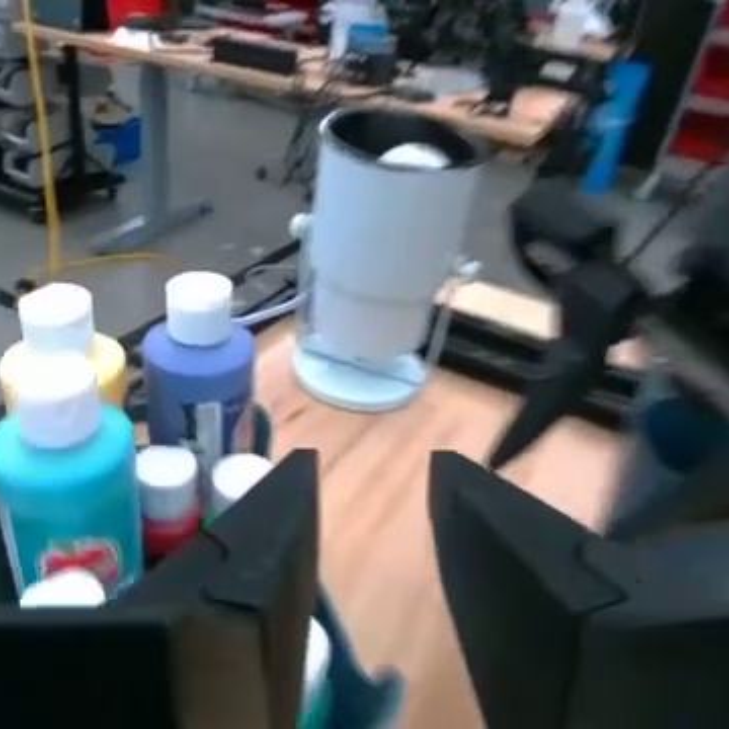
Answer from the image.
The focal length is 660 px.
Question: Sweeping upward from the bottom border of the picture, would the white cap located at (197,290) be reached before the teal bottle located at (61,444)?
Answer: no

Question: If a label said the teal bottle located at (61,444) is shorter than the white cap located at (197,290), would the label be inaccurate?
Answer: yes

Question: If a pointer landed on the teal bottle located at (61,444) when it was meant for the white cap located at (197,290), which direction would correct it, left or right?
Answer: right

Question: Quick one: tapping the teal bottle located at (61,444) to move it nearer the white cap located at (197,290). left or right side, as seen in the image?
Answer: left

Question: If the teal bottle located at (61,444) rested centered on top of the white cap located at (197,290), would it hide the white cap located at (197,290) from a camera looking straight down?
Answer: yes

